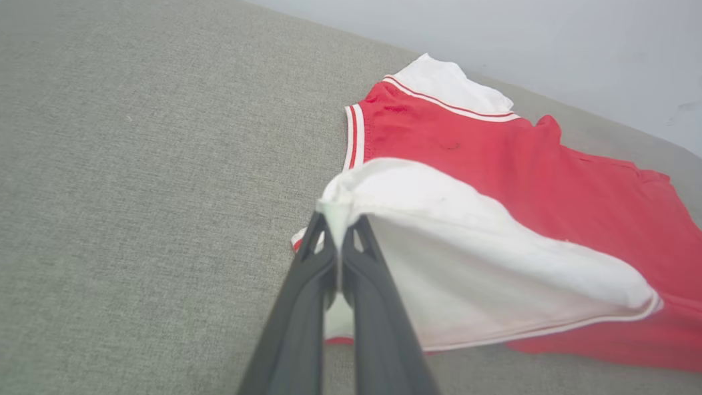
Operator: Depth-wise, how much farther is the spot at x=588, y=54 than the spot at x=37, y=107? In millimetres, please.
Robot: Roughly 378 mm.
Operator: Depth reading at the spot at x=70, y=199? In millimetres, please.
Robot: Roughly 196 mm.
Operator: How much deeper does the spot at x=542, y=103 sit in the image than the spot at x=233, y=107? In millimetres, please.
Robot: Roughly 183 mm.
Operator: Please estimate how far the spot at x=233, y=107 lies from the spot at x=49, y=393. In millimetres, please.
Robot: Roughly 215 mm.
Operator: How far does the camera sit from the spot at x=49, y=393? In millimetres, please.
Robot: Roughly 149 mm.
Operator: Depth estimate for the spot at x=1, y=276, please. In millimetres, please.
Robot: Roughly 166 mm.
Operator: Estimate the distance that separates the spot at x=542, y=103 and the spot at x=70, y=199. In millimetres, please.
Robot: Roughly 533 mm.
